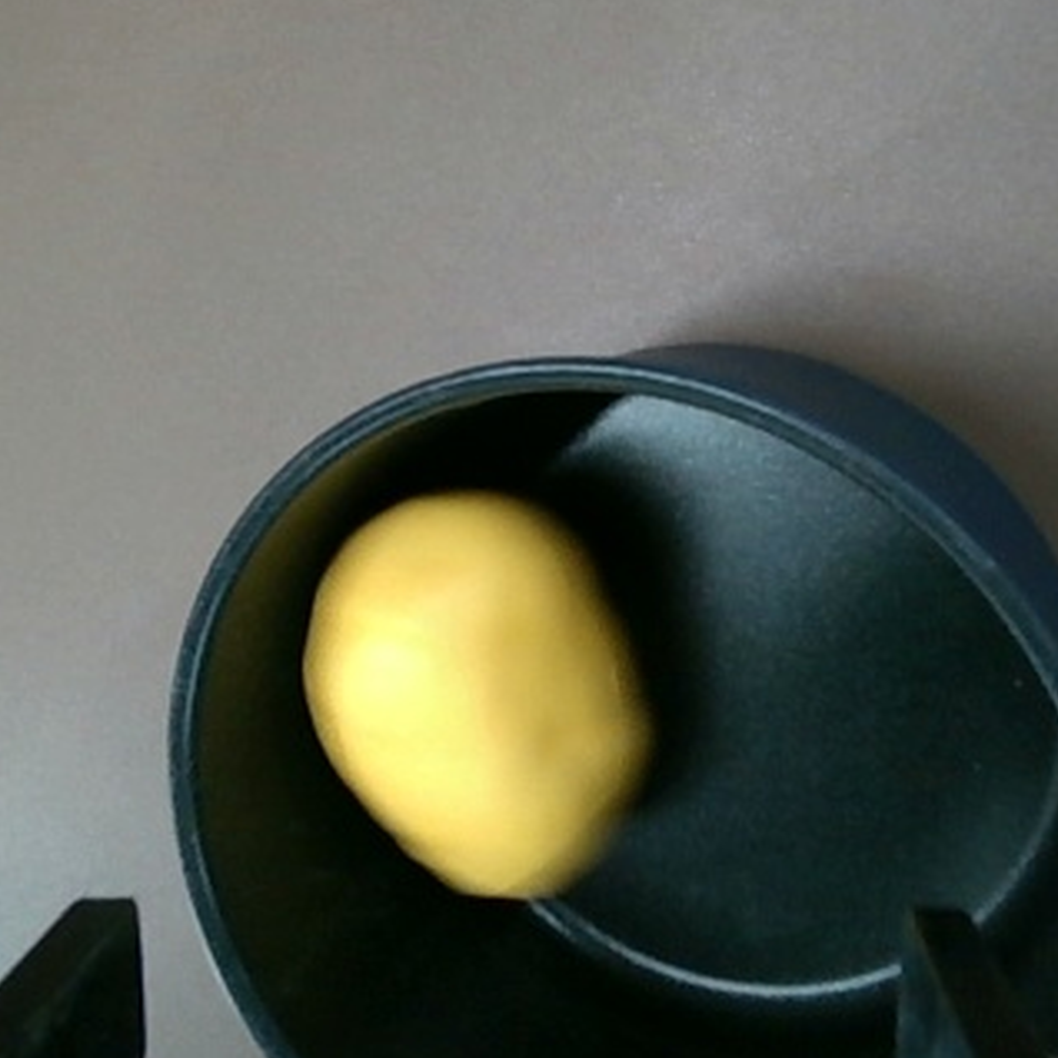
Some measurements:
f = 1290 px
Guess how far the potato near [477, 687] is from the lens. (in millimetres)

240 millimetres

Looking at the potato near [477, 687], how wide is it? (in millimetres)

62 millimetres

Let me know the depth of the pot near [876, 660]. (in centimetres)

26.7 centimetres

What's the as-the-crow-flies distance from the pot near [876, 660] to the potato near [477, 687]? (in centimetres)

8.4 centimetres

